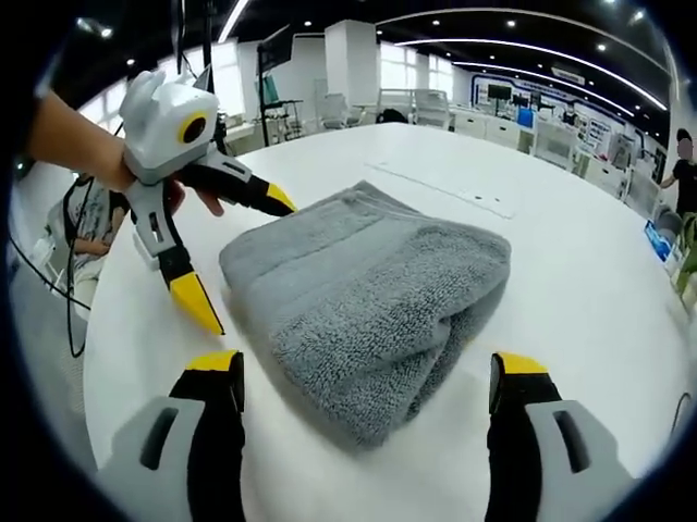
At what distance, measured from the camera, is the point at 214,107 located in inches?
4.65

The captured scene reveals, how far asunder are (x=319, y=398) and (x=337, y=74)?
469.0 cm

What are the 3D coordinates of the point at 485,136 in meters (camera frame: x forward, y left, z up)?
(1.983, -1.372, 1.297)

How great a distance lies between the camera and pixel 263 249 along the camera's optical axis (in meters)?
0.17

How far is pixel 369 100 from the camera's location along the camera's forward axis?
3698mm

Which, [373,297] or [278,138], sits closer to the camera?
[373,297]

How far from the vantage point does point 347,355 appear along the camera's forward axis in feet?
0.31

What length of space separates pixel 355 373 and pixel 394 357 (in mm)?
18

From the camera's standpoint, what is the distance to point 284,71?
3.18m

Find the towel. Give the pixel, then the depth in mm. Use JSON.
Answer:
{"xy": [364, 295], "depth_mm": 118}

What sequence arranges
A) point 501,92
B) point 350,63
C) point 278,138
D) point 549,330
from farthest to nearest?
1. point 501,92
2. point 350,63
3. point 278,138
4. point 549,330

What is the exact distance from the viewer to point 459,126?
217.0 cm

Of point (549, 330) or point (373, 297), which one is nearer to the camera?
point (373, 297)

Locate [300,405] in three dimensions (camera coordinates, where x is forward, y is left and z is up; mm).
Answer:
(118, 37, -94)

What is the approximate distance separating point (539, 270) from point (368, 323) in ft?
0.70

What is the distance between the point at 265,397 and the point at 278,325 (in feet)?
0.19

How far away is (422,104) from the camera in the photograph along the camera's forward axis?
231.5cm

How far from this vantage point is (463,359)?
13.6 centimetres
